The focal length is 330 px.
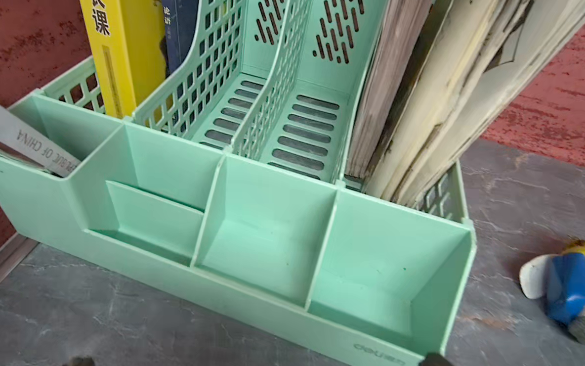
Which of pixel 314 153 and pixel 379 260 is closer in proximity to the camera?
pixel 379 260

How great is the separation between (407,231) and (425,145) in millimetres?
63

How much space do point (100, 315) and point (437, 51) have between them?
0.933 ft

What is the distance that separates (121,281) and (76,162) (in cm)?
9.4

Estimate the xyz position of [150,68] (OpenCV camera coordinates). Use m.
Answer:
(-0.134, -0.101, 0.299)

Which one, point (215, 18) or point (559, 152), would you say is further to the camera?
point (559, 152)

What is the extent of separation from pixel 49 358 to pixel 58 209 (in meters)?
0.091

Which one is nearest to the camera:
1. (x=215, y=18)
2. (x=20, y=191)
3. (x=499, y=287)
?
(x=20, y=191)

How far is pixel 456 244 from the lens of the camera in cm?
22.2

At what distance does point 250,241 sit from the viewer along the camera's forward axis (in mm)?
255

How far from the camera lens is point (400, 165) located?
0.259 metres

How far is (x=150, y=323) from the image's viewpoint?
228 millimetres

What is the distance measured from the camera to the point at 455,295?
21.0 centimetres

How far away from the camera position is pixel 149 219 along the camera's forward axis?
24.0 cm

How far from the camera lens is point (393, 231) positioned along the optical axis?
8.95 inches

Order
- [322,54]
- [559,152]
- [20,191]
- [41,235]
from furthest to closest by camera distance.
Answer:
1. [559,152]
2. [322,54]
3. [41,235]
4. [20,191]

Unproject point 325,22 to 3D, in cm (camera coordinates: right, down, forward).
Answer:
(3.7, -17.9, 40.3)

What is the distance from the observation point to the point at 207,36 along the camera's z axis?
0.329m

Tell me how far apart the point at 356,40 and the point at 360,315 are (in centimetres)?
29.7

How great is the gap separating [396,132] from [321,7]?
0.672 ft

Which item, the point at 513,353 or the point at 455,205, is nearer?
the point at 455,205

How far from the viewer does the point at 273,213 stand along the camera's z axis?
246mm

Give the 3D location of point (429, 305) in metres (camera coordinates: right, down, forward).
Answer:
(0.091, 0.077, 0.239)
